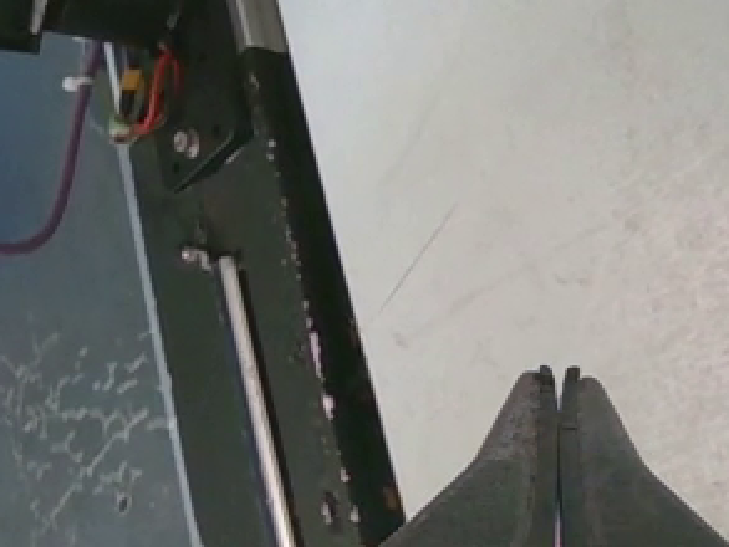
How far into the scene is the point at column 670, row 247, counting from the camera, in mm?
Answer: Around 335 mm.
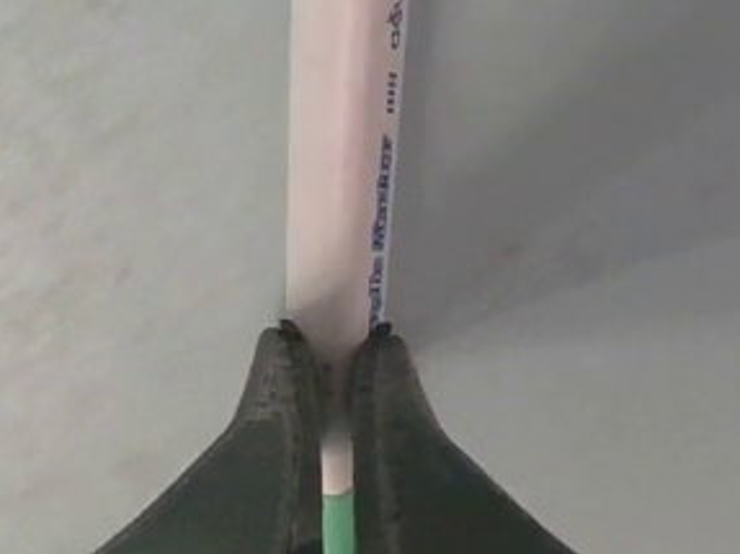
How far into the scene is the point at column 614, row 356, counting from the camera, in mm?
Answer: Around 160 mm.
